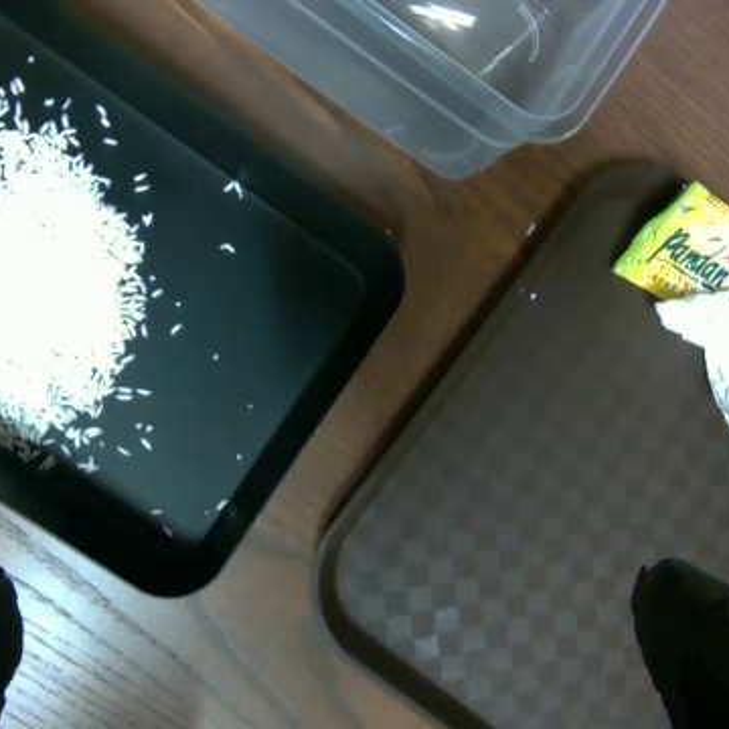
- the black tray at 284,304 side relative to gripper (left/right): left
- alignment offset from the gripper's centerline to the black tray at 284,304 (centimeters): left by 2, down by 4
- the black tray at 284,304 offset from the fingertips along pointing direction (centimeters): 23
